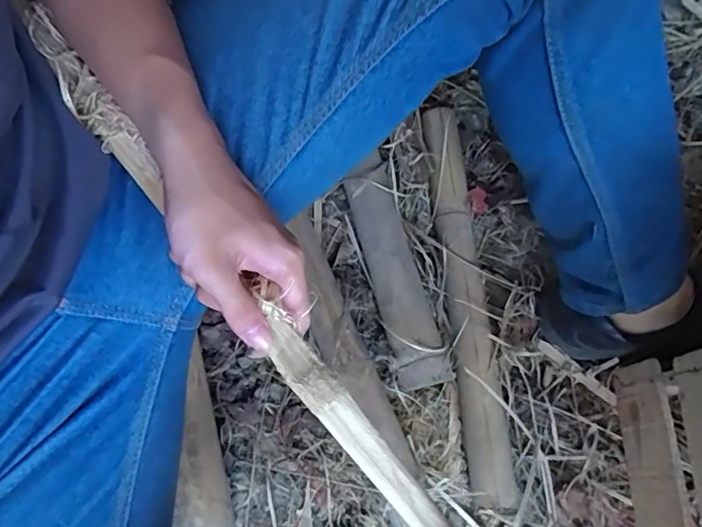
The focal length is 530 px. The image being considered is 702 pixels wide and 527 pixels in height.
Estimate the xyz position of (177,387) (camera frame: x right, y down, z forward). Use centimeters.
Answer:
(-13.7, 9.8, 42.4)

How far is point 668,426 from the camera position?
0.48 metres

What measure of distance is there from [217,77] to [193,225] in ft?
0.38

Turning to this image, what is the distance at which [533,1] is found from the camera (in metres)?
0.34

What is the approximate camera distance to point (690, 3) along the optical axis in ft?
2.31

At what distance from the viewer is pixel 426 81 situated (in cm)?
35.9

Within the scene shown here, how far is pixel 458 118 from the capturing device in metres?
0.69

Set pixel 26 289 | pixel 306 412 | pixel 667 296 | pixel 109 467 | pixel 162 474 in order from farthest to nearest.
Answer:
1. pixel 306 412
2. pixel 667 296
3. pixel 162 474
4. pixel 109 467
5. pixel 26 289

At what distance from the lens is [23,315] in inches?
12.57

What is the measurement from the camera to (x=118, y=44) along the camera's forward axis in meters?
0.32

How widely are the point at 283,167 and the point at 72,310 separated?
0.17 m

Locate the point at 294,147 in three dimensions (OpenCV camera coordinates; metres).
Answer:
(-0.039, -0.080, 0.365)

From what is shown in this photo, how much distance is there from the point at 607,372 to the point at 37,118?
57.5 centimetres

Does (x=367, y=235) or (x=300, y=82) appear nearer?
(x=300, y=82)

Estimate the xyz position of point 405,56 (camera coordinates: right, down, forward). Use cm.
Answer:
(3.4, -13.1, 33.6)

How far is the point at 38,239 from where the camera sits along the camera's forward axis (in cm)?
32.3

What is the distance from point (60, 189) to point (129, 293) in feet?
0.28

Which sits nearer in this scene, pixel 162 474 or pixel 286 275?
pixel 286 275

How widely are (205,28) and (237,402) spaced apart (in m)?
0.38

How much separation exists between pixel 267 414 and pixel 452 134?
0.40 m

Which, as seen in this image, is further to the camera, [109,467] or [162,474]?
[162,474]

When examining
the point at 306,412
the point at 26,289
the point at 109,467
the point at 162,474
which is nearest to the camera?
the point at 26,289

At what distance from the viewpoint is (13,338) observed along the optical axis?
1.049ft
